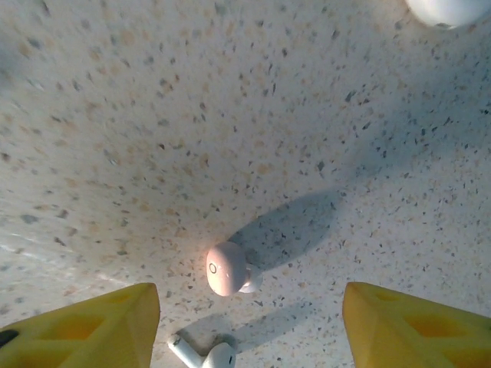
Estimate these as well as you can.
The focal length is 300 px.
(1) What distance is the pinkish earbud @ (228, 268) from the robot's fingertips?
Solution: about 2.0 centimeters
